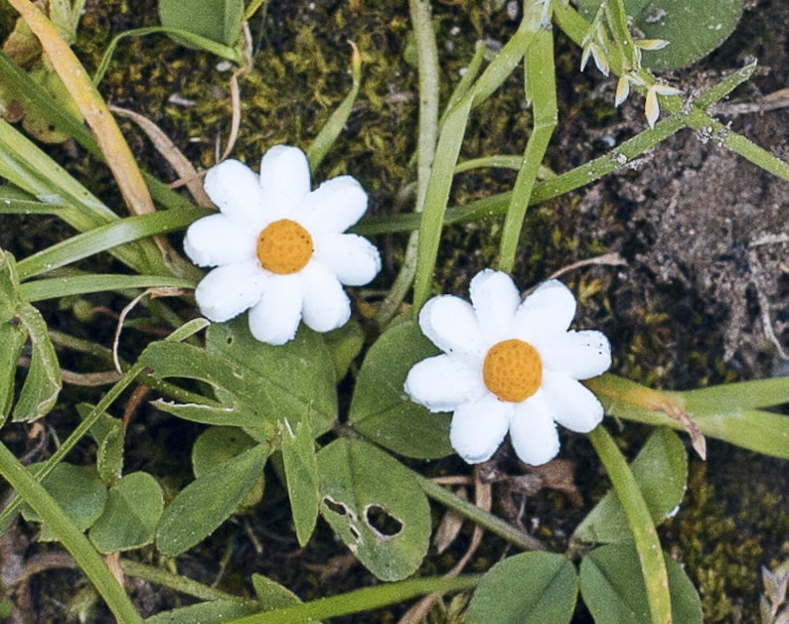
What's the camera's distance to the textured yellow disc located at column 512, row 371? 10.0 cm.
Where along the depth axis is the green leaf located at column 251, row 378, counting from the camera? 10.5 cm.
Any idea how wide the daisy earring located at column 508, row 369 is? 1.4 cm.
